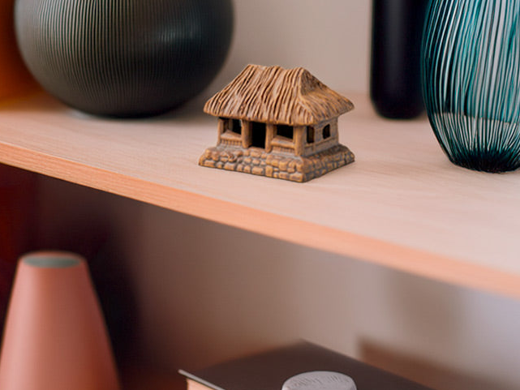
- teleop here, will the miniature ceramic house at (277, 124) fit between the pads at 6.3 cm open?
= No
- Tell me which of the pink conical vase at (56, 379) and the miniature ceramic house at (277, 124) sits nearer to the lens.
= miniature ceramic house
